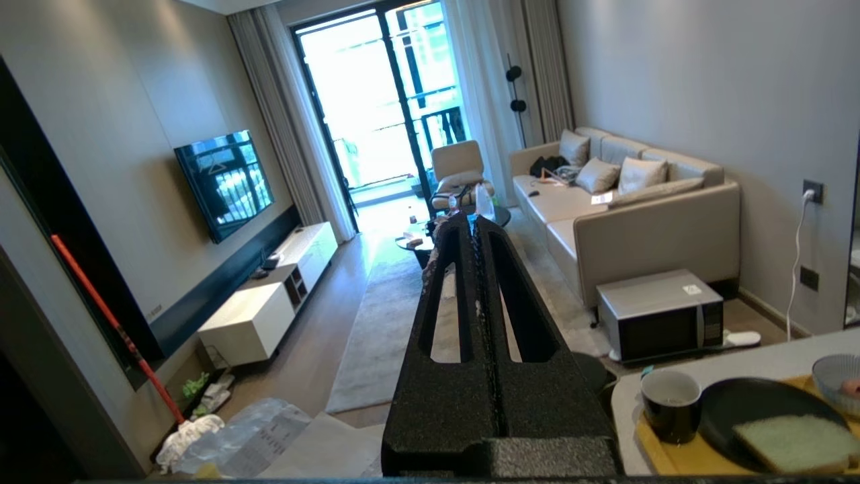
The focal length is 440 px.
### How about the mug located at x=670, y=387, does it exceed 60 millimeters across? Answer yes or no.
yes

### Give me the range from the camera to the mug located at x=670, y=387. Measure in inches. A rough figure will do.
30 inches

